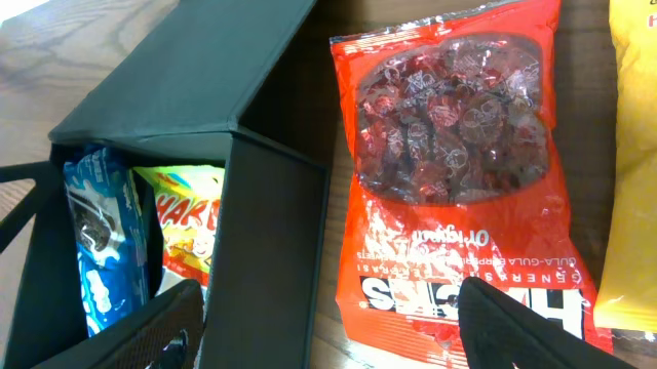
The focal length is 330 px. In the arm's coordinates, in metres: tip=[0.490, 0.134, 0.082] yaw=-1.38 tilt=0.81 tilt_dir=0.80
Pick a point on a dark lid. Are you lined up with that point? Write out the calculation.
Dark lid: at (181, 87)
Spot straight below the gripper: (402, 286)
Offset right in the picture ≈ -0.113 m
Offset up in the picture ≈ 0.108 m
Picture right, in the arm's axes = (cos(yaw), sin(yaw)) = (cos(-1.38), sin(-1.38)) = (0.190, -0.982)
Picture up, in the arm's axes = (-sin(yaw), cos(yaw)) = (0.982, 0.190)
Move = offset right × picture right + offset up × picture up = -0.113 × (0.190, -0.982) + 0.108 × (0.982, 0.190) = (0.085, 0.131) m
Goal = tip + move = (0.490, 0.134) + (0.085, 0.131) = (0.575, 0.265) m
Length of the move = √(0.085² + 0.131²) = 0.156 m
Lined up (within 0.02 m)? 0.156 ≥ 0.02, so no
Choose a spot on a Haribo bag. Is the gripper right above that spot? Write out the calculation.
Haribo bag: at (459, 213)
Spot straight below the gripper: (402, 286)
Offset right in the picture ≈ 0.027 m
Offset up in the picture ≈ 0.031 m
Picture right, in the arm's axes = (cos(yaw), sin(yaw)) = (cos(-1.38), sin(-1.38)) = (0.190, -0.982)
Picture up, in the arm's axes = (-sin(yaw), cos(yaw)) = (0.982, 0.190)
Move = offset right × picture right + offset up × picture up = 0.027 × (0.190, -0.982) + 0.031 × (0.982, 0.190) = (0.036, -0.021) m
Goal = tip + move = (0.490, 0.134) + (0.036, -0.021) = (0.526, 0.113) m
Length of the move = √(0.036² + (-0.021)²) = 0.042 m
Lined up (within 0.02 m)? 0.042 ≥ 0.02, so no
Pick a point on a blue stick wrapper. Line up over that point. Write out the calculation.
Blue stick wrapper: at (110, 239)
Spot straight below the gripper: (402, 286)
Offset right in the picture ≈ -0.194 m
Offset up in the picture ≈ 0.022 m
Picture right, in the arm's axes = (cos(yaw), sin(yaw)) = (cos(-1.38), sin(-1.38)) = (0.190, -0.982)
Picture up, in the arm's axes = (-sin(yaw), cos(yaw)) = (0.982, 0.190)
Move = offset right × picture right + offset up × picture up = -0.194 × (0.190, -0.982) + 0.022 × (0.982, 0.190) = (-0.015, 0.195) m
Goal = tip + move = (0.490, 0.134) + (-0.015, 0.195) = (0.475, 0.329) m
Length of the move = √((-0.015)² + 0.195²) = 0.196 m
Already lined up (within 0.02 m)? 0.196 ≥ 0.02, so no
